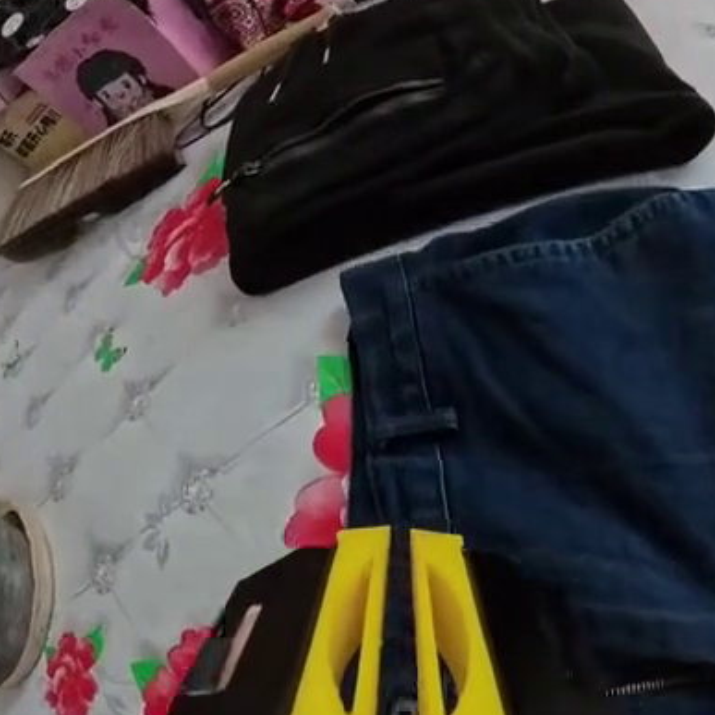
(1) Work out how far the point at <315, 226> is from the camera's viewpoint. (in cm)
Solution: Roughly 39.0 cm.
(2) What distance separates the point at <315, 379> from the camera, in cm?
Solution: Estimated at 36.8 cm.
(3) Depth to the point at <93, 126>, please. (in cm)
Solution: I'd say 72.5 cm.
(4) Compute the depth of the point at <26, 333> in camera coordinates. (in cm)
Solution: Estimated at 67.1 cm.
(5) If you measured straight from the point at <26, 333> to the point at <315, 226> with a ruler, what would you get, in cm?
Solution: Close to 51.4 cm.
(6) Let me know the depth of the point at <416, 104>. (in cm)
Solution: It's about 39.2 cm away.
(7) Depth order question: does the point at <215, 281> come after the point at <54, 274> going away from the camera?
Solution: no
